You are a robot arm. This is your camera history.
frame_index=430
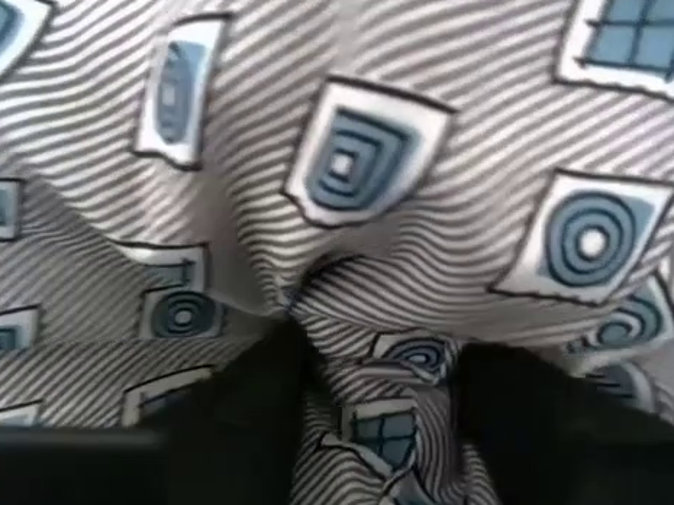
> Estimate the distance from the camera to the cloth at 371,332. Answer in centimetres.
Approximately 8 cm
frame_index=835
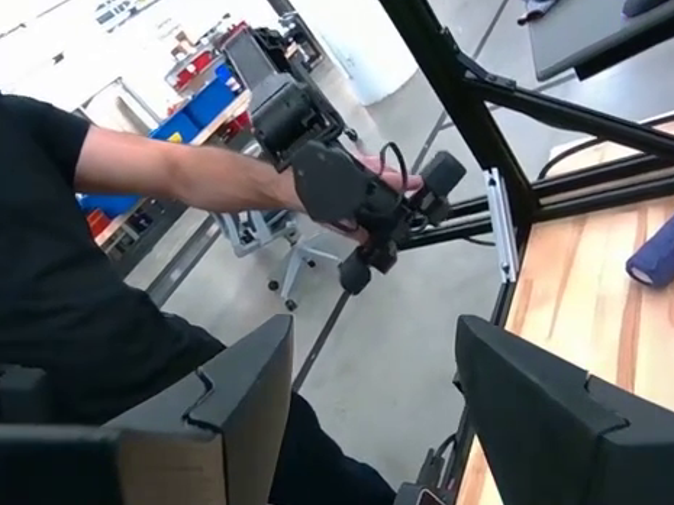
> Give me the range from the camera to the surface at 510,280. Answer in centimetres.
Approximately 62 cm
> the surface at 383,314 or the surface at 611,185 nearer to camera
The surface at 611,185
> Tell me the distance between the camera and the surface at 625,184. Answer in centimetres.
Approximately 59 cm
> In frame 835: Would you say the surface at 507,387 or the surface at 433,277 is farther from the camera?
The surface at 433,277
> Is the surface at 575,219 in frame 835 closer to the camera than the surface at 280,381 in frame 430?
No
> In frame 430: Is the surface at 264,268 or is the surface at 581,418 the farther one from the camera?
The surface at 264,268
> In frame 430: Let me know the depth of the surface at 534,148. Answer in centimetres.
Approximately 7 cm
